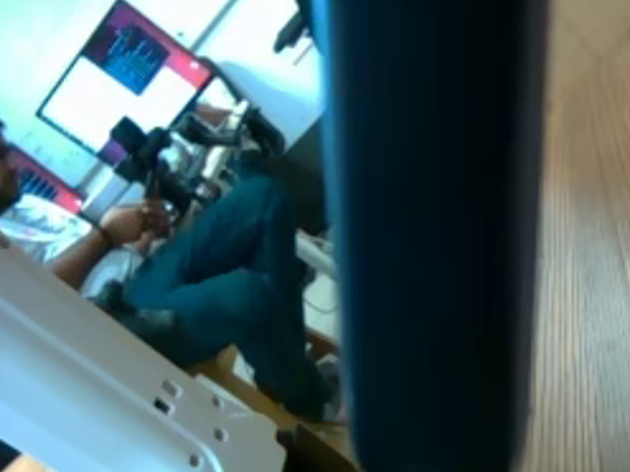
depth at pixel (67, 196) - 2.74 m.
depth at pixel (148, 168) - 2.47 m.
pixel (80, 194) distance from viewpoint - 2.78 m.
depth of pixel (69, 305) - 0.36 m.
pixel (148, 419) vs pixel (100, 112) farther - Pixel (100, 112).
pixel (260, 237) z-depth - 1.98 m.
